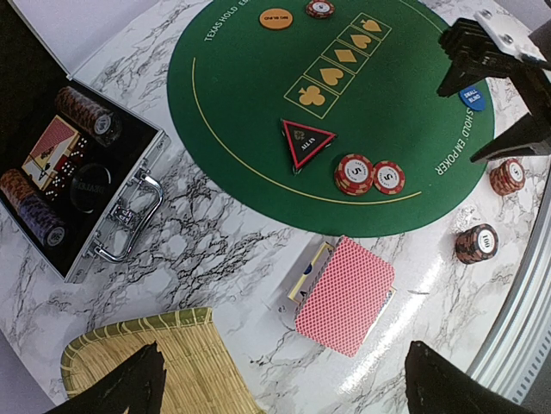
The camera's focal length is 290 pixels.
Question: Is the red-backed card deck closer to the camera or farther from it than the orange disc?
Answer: Closer.

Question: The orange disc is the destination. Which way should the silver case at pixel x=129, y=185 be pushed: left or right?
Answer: Right.

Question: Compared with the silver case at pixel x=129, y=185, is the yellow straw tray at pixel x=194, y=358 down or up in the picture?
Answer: Down.

